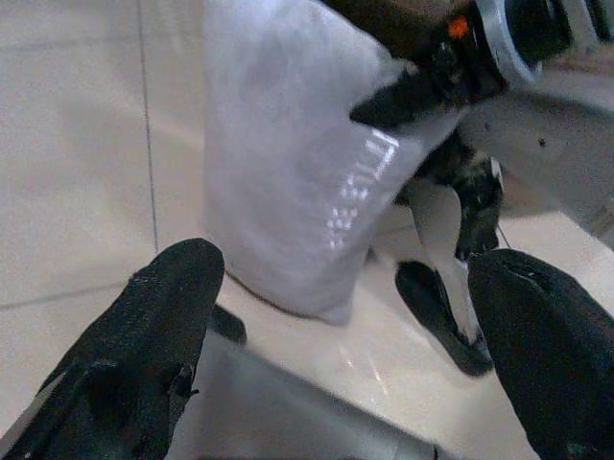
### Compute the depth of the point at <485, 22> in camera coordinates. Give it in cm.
Approximately 22.1 cm

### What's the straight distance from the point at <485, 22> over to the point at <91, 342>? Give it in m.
Approximately 0.248 m

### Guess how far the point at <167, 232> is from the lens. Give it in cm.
Approximately 62.3 cm

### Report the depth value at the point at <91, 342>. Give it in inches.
Approximately 2.4 in

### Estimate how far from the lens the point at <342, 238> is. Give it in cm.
Approximately 41.9 cm

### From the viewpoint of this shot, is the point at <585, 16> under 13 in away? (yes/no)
Yes

